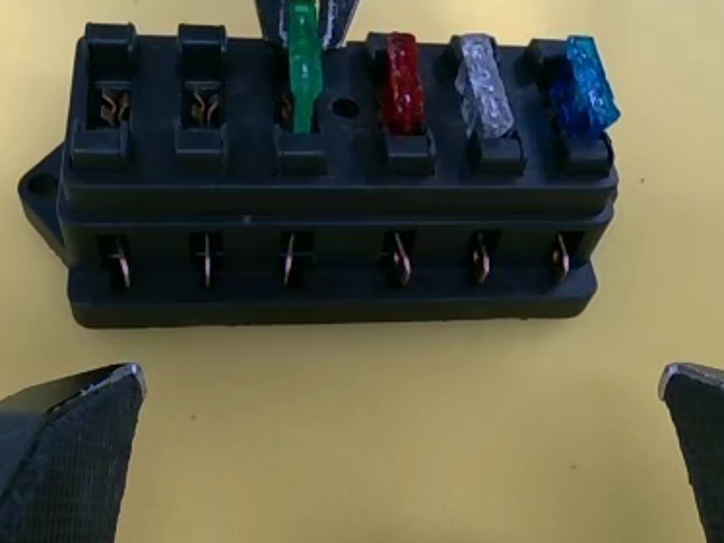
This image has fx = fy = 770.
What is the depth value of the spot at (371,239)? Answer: 13.1 cm
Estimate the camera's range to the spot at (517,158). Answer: 12.7 cm
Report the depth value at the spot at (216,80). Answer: 13.2 cm
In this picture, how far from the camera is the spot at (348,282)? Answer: 13.6 cm
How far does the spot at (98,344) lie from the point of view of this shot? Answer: 13.4 cm
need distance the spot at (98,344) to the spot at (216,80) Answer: 5.1 cm
